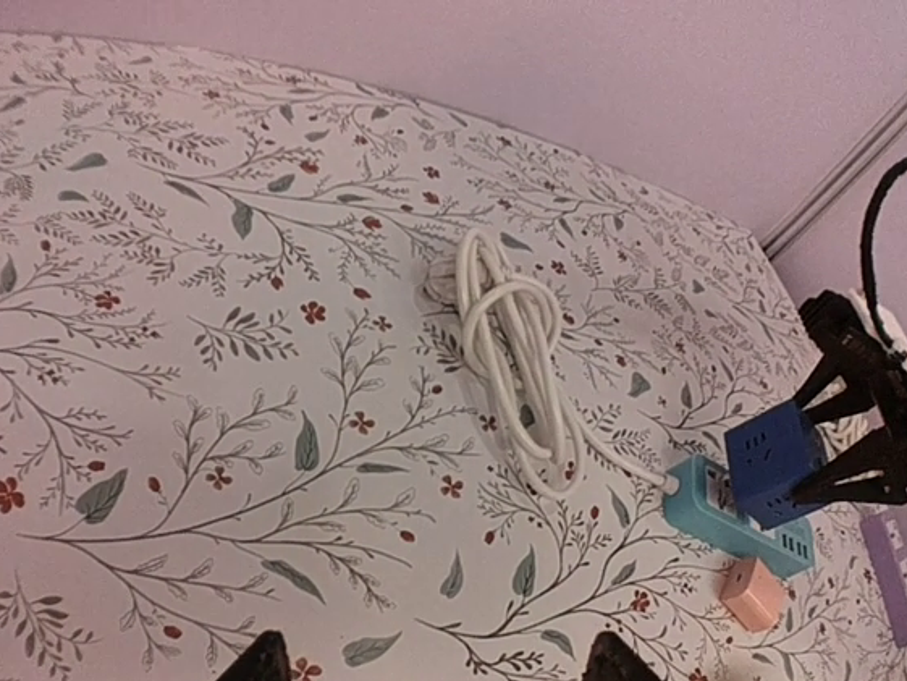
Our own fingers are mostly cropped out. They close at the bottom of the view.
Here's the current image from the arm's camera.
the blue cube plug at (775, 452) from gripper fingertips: 305 mm
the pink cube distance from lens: 325 mm
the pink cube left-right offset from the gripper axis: right by 222 mm
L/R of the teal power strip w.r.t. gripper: right
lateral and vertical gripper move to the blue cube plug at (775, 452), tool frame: right by 216 mm, then down by 85 mm
